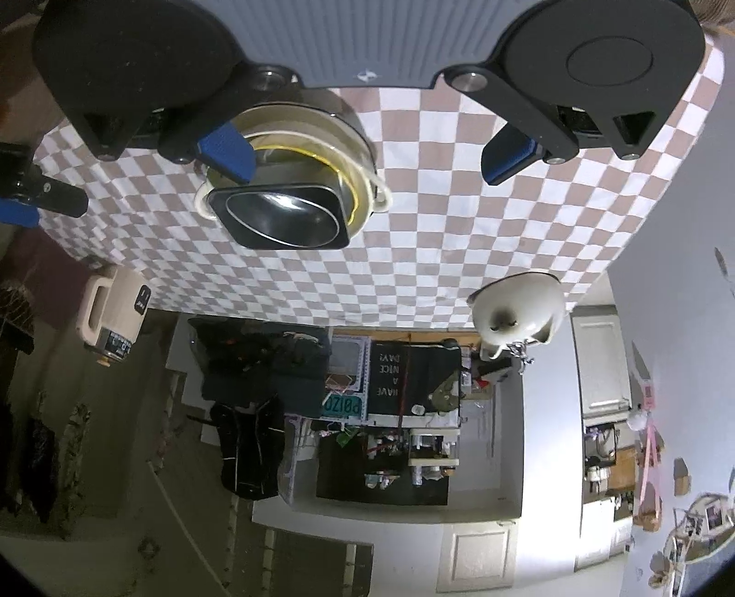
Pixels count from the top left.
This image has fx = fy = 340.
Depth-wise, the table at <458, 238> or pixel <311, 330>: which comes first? the table at <458, 238>
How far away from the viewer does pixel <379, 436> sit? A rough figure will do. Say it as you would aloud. eighty-two inches
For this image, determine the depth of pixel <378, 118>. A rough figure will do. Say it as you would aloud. thirteen inches
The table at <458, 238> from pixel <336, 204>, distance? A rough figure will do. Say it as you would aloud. nine inches
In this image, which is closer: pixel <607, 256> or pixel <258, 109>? pixel <258, 109>
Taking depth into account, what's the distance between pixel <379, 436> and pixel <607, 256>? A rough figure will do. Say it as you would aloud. seventy-nine inches
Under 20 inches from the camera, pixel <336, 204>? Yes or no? yes
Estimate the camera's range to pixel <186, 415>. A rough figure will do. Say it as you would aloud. eighty inches
